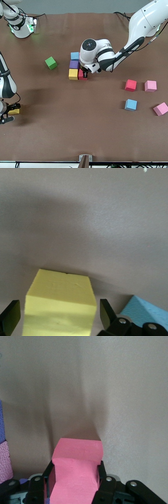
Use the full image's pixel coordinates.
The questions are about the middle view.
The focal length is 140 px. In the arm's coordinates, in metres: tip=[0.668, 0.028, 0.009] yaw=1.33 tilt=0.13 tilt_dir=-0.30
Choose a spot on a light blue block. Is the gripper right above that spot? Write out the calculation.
Light blue block: pixel (148, 316)
Going straight down, the gripper lands at: (60, 301)
Offset right in the image ≈ 0.096 m
Offset up in the image ≈ -0.005 m
Image right, in the arm's axes = (cos(yaw), sin(yaw)) = (cos(1.33), sin(1.33)) = (0.238, 0.971)
Image up, in the arm's axes = (-sin(yaw), cos(yaw)) = (-0.971, 0.238)
Move = offset right × image right + offset up × image up = 0.096 × (0.238, 0.971) + (-0.005) × (-0.971, 0.238) = (0.028, 0.092) m
Target = tip + move = (0.668, 0.028) + (0.028, 0.092) = (0.696, 0.120) m
Distance to move = √(0.028² + 0.092²) = 0.096 m
Lined up (within 0.02 m)? 0.096 ≥ 0.02, so no
